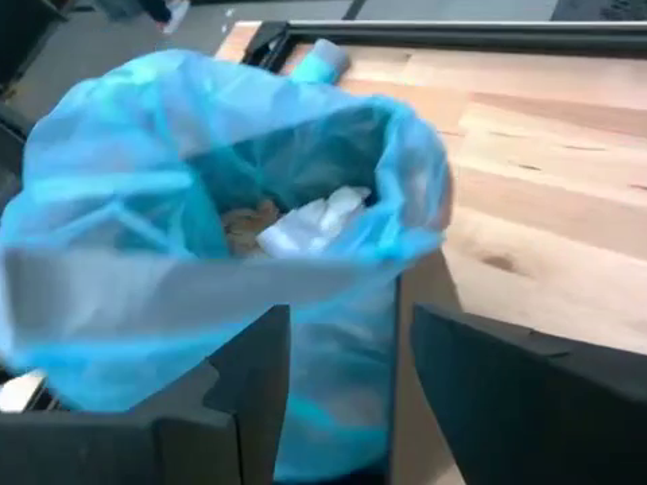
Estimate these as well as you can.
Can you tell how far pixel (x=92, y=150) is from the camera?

226 mm.

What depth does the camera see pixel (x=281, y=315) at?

98 mm.

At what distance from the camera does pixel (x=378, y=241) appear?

175 mm.

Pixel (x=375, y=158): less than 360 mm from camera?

Yes.

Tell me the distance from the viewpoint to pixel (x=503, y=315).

368 mm.

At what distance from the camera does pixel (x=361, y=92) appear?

559 mm.

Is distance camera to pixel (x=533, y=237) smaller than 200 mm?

No.

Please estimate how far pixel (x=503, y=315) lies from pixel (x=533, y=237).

74 mm.

